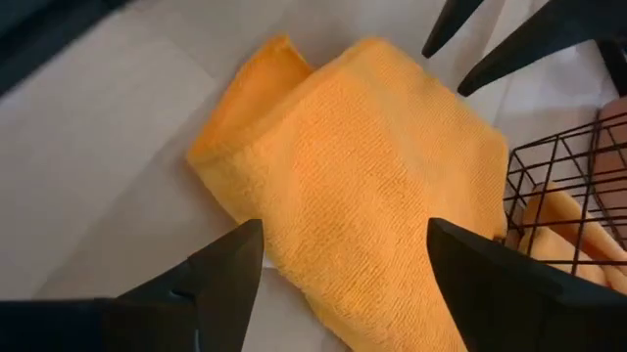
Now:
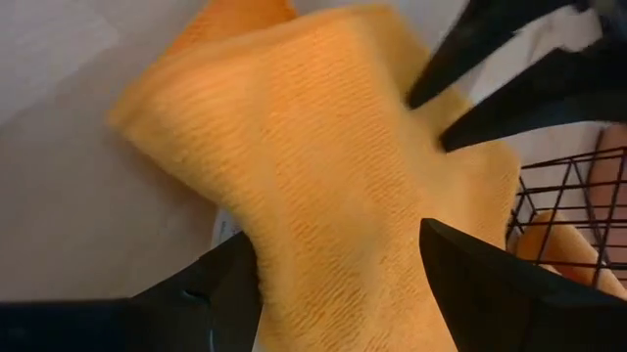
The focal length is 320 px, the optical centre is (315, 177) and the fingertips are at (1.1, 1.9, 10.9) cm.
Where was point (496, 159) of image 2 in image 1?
[486, 147]
